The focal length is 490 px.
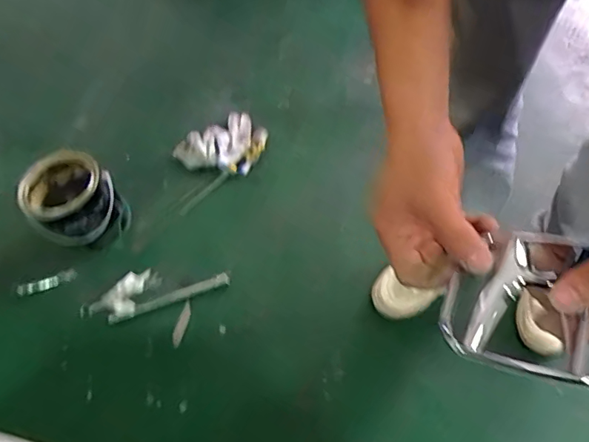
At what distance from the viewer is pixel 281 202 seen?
1068 mm

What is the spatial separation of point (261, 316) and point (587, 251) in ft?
2.528

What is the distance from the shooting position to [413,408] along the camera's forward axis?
861 millimetres

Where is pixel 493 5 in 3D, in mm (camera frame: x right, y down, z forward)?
(217, -236, 527)

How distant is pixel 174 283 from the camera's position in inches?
40.77

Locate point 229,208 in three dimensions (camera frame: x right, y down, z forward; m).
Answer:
(-0.142, -0.027, 1.100)

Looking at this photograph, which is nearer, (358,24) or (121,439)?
(121,439)

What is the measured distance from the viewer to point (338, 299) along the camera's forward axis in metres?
1.061

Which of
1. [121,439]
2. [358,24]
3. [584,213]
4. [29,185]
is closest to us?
[584,213]

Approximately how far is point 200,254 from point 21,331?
396mm

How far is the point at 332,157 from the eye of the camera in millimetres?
1139

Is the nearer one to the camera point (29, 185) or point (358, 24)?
point (29, 185)

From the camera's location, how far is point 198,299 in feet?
3.346

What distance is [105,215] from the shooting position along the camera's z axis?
1.073m

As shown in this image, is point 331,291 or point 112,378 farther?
point 331,291

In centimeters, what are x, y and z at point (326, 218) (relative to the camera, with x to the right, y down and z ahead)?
(7.1, -0.6, 109.4)

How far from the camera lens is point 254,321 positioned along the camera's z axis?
1.019 meters

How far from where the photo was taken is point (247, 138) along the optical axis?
3.972 ft

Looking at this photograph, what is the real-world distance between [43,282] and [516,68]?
979 millimetres

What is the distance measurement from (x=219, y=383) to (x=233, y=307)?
0.480 feet

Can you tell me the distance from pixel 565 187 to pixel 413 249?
53.9cm

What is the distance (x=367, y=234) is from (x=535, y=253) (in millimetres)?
764

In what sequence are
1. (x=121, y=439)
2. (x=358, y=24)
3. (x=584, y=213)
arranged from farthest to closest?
1. (x=358, y=24)
2. (x=121, y=439)
3. (x=584, y=213)
